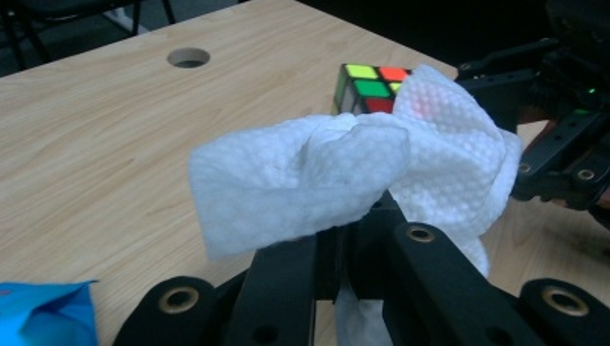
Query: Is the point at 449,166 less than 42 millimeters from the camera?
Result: No.
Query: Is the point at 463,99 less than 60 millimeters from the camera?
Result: No.
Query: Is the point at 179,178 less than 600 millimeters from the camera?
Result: Yes.
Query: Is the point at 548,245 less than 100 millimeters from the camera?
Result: No.
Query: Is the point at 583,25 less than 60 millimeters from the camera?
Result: No.
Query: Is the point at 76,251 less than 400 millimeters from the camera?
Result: Yes.
